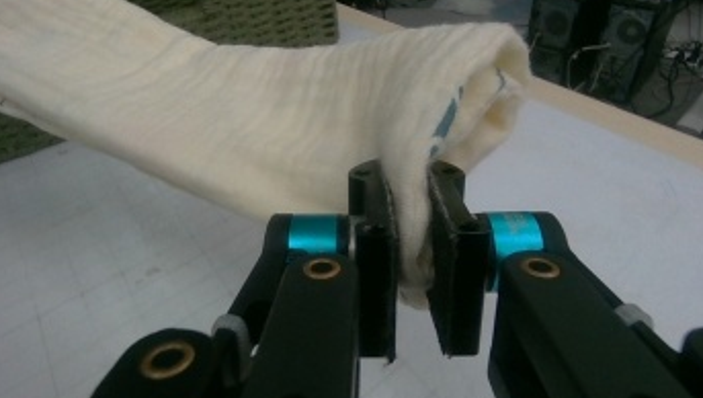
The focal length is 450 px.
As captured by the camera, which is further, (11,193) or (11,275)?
(11,193)

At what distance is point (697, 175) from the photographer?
0.314 m

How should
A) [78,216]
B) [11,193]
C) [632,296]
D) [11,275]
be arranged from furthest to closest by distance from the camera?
1. [11,193]
2. [78,216]
3. [11,275]
4. [632,296]

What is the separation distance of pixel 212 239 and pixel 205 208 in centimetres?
3.3

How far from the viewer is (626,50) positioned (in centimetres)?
145.8

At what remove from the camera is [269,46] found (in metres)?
0.476

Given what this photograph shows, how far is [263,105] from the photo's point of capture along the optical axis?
16.1cm

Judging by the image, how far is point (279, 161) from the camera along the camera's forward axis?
14.6cm

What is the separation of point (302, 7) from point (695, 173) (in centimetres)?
39.2

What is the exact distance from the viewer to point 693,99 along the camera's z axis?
1583 mm

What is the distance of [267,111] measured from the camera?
0.159 m

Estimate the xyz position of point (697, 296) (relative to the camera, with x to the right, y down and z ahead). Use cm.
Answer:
(19.0, 5.3, 24.2)

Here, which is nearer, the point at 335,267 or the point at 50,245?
the point at 335,267

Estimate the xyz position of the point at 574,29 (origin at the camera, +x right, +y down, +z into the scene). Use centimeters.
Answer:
(75.2, -57.0, 146.3)

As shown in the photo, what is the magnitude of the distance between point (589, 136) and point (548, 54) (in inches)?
54.68

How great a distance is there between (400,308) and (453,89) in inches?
6.69

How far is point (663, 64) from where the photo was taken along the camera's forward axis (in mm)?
1779

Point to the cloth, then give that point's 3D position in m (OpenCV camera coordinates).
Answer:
(232, 103), at (-0.044, -0.036, 0.166)
